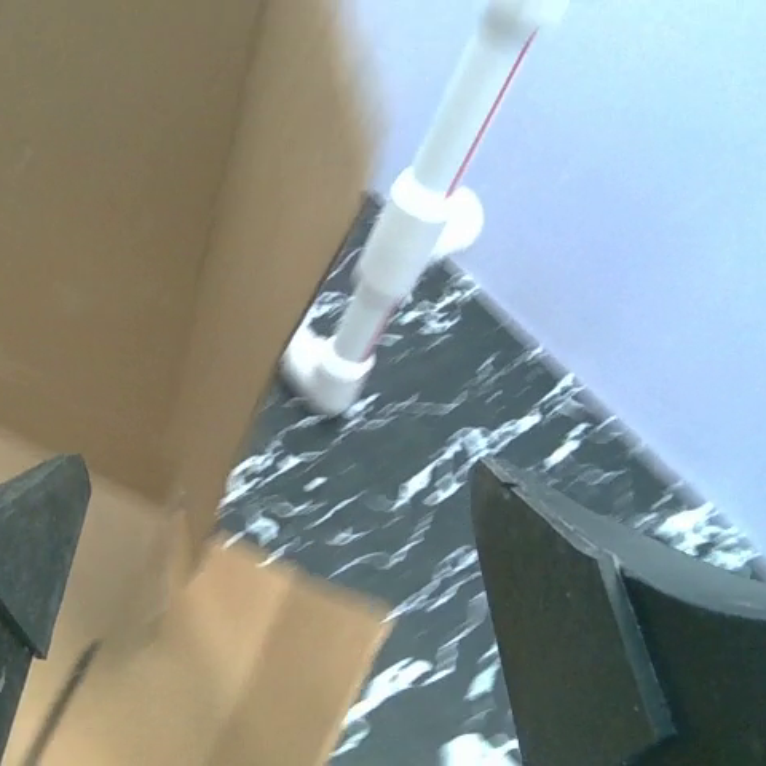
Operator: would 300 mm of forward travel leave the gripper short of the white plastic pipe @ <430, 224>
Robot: Nope.
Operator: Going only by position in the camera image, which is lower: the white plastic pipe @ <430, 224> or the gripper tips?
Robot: The gripper tips.
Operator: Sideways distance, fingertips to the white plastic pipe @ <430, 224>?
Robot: Right 6.9 cm.
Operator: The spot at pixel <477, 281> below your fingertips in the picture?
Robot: Nope.
